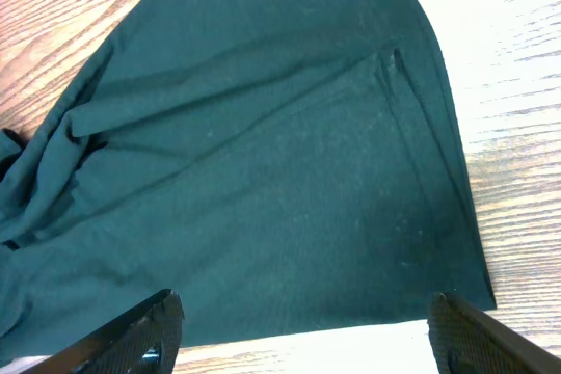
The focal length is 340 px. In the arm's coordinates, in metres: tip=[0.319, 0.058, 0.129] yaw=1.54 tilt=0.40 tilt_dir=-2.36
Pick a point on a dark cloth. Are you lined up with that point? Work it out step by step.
Dark cloth: at (237, 171)
Where the gripper would land: (367, 207)
Error right in the image ~ -0.099 m
Error up in the image ~ 0.019 m
Image right, in the arm's axes = (cos(yaw), sin(yaw)) = (cos(1.54), sin(1.54)) = (0.031, 1.000)
Image up, in the arm's axes = (-sin(yaw), cos(yaw)) = (-1.000, 0.031)
Move = error right * image right + error up * image up = -0.099 * (0.031, 1.000) + 0.019 * (-1.000, 0.031) = (-0.022, -0.098) m
Goal = tip + move = (0.319, 0.058) + (-0.022, -0.098) = (0.297, -0.040) m
Distance to move = sqrt((-0.022)**2 + (-0.098)**2) = 0.100 m
Lined up (within 0.02 m)? 0.100 >= 0.02, so no
